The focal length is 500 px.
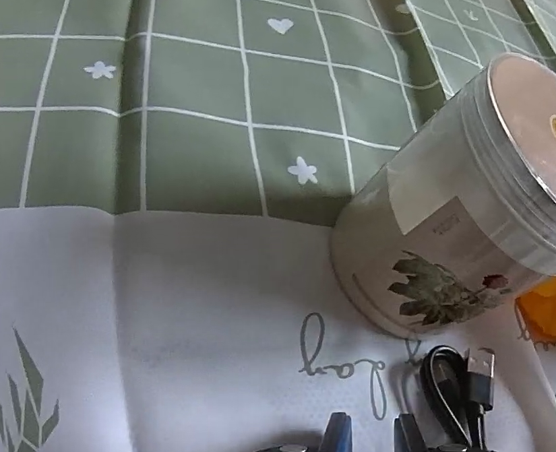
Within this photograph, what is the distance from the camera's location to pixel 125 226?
0.178 meters

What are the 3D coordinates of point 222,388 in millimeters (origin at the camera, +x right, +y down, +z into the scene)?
(-19, 53, 162)

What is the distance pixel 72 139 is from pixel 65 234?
0.043 m

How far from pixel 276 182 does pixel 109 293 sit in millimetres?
85

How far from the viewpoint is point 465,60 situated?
33.7 centimetres

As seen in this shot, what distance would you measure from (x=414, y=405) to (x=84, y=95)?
0.615 feet

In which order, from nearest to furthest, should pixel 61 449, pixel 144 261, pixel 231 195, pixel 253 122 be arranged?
pixel 61 449
pixel 144 261
pixel 231 195
pixel 253 122

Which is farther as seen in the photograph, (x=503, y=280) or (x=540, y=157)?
(x=503, y=280)

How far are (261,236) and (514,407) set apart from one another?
13.4cm

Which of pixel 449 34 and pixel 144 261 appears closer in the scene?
pixel 144 261

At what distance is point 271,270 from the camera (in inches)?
7.56

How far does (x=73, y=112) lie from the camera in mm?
195

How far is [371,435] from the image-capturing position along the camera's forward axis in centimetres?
17.0

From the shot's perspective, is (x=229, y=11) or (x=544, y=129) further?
(x=229, y=11)

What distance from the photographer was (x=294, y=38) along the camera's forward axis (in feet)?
0.882

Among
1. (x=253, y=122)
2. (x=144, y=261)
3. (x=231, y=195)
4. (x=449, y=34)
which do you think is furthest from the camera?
(x=449, y=34)

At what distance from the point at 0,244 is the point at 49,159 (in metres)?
0.039

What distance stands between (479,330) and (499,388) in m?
0.028

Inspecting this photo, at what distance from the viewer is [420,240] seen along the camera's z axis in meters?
0.163

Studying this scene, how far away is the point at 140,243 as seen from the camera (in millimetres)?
178

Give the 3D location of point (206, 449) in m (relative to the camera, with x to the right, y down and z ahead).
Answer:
(-0.025, 0.069, 0.148)

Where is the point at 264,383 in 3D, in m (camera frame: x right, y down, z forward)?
(-0.005, 0.054, 0.168)

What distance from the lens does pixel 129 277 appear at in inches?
6.68
